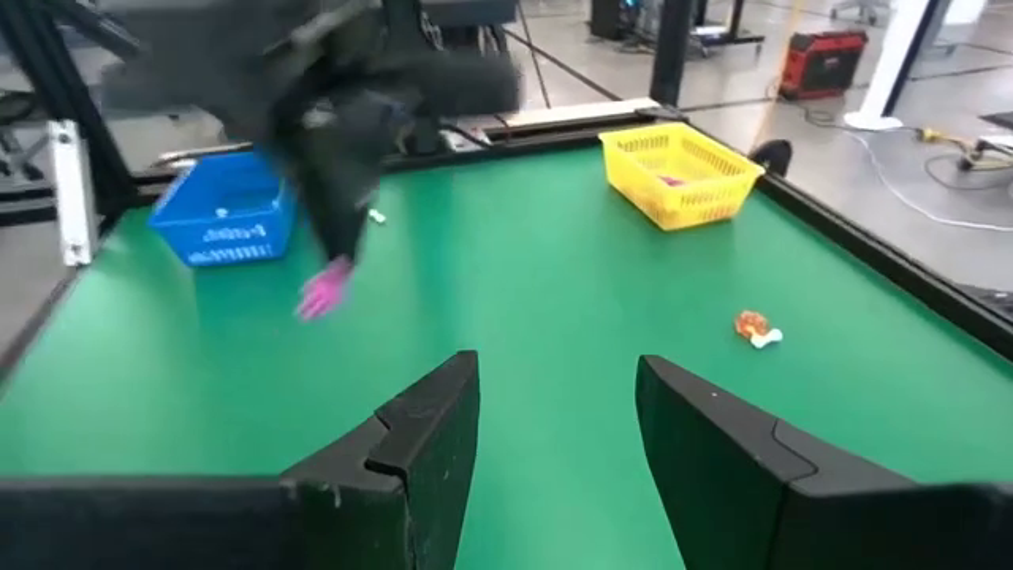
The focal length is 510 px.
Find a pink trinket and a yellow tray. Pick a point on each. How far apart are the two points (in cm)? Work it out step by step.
Pink trinket: pixel (325, 292), depth ≈ 27.5 cm
Yellow tray: pixel (681, 171), depth ≈ 61.9 cm
Gap across the image ≈ 33.6 cm
Depth gap = 61.9 − 27.5 = 34.4 cm
Total distance = √(gap across the image² + depth gap²) = √(33.6² + 34.4²) = 48.1 cm
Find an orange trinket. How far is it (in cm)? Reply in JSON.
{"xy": [757, 330], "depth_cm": 39.4}
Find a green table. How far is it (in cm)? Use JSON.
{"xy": [553, 271], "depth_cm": 47.5}
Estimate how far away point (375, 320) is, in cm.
42.3
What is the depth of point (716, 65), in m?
4.057
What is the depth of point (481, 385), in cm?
36.2
